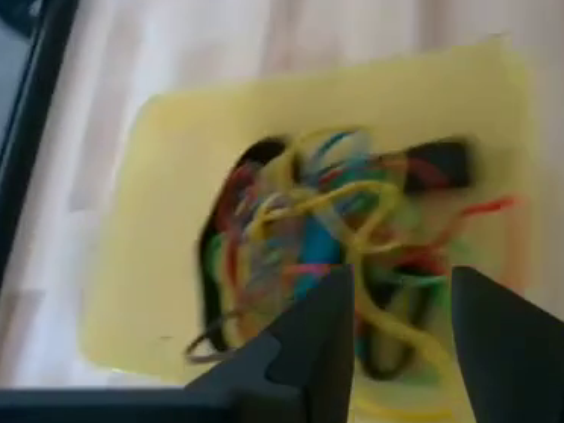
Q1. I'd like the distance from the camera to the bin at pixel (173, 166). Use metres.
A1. 0.263

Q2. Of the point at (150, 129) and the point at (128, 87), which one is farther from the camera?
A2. point at (128, 87)

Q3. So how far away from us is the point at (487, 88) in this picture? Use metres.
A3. 0.170

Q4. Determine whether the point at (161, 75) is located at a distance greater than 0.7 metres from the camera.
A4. no

